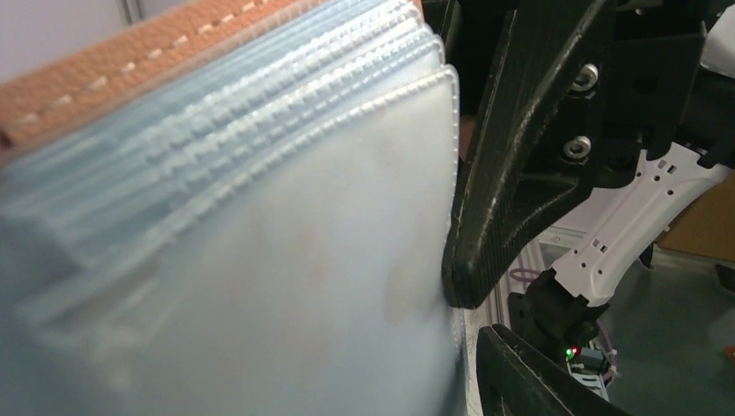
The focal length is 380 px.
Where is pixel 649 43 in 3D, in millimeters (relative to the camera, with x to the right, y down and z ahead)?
(78, -46, 104)

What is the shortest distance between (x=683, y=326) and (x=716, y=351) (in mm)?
49

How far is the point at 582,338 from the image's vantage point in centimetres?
47.3

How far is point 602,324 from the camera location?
0.612 m

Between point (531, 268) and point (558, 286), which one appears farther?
point (531, 268)

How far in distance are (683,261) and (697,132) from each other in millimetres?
533

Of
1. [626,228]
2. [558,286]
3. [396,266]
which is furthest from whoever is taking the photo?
[558,286]

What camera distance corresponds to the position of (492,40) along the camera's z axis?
0.113m

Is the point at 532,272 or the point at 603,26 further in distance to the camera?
the point at 532,272

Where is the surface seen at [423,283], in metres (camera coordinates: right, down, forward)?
(0.011, 0.015, 0.075)

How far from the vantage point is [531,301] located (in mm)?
501

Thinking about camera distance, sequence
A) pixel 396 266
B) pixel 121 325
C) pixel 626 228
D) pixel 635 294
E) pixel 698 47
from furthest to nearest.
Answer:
pixel 635 294
pixel 626 228
pixel 698 47
pixel 396 266
pixel 121 325

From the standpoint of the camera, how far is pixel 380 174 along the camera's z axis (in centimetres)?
6.1

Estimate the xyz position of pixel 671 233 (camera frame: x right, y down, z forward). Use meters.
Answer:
(0.602, 0.051, 0.746)

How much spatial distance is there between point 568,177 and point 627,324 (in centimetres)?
65.3

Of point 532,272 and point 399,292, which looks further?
point 532,272

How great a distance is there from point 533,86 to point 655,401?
2.086 ft

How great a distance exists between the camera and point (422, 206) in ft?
0.228

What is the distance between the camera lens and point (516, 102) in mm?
81

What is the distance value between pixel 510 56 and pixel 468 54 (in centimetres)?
3.4

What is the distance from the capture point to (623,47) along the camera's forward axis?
0.350ft

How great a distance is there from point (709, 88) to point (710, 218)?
501mm

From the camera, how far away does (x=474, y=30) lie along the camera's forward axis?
0.113 meters
